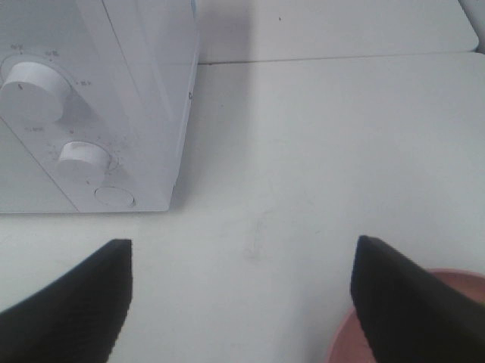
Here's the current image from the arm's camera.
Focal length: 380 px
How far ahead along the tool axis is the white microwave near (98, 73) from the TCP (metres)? About 0.147 m.
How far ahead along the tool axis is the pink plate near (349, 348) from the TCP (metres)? About 0.122 m.
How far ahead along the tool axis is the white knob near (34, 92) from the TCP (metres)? About 0.134 m.
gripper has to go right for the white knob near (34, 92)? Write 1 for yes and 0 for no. 0
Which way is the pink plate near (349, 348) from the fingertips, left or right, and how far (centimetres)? Right 8.5 cm.
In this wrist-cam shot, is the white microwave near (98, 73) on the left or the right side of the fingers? Left.
